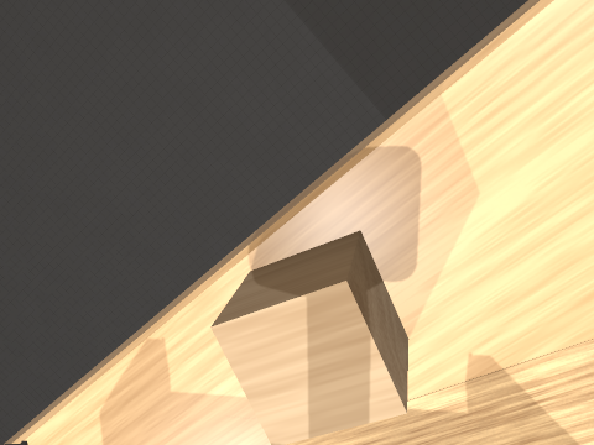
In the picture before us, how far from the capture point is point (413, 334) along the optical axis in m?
0.172

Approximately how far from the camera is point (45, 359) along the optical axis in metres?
1.232

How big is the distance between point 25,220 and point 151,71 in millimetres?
415

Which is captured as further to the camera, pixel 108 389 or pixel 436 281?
pixel 108 389

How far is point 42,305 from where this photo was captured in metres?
1.190

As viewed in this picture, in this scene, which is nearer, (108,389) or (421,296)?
(421,296)

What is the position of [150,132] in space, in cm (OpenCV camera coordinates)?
(-26.4, -16.1, 102.7)

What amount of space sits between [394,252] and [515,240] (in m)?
0.033

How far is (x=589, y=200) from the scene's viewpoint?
0.495 ft

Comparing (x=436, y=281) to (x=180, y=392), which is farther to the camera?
(x=180, y=392)

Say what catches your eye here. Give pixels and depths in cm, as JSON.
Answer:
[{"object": "block", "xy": [317, 343], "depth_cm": 13.7}]

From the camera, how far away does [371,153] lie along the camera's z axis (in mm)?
158

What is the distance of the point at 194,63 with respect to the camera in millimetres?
974

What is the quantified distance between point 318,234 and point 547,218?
62mm

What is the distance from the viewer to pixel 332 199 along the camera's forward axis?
164 millimetres

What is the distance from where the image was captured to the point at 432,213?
16.0 centimetres

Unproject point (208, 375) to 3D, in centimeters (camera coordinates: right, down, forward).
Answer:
(-2.9, 5.1, 19.0)

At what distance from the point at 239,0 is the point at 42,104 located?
0.421 meters
